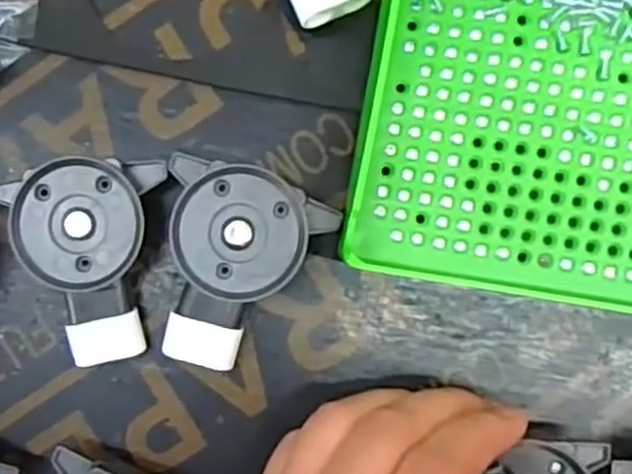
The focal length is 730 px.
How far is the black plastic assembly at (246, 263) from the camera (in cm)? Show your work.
Edge pixels: (223, 162), (223, 373)
Real size ≈ 7.1 cm
Size in pixels = 373 − 162 = 211 px
Depth = focal length × real size / size in pixels = 730 × 7.1 / 211 = 24.6 cm
